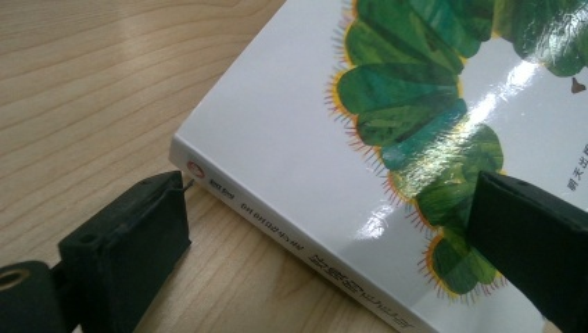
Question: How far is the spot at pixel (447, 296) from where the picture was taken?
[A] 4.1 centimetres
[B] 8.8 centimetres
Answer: [B]

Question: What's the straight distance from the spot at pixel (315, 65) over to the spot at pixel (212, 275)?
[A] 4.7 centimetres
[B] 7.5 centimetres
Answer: [B]

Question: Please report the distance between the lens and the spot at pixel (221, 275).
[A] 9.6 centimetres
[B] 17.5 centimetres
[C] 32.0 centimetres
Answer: [A]

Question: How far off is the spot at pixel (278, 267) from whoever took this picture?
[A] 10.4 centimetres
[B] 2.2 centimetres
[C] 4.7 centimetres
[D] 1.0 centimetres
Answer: [A]

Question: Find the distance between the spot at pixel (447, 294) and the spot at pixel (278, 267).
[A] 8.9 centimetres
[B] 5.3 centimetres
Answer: [B]

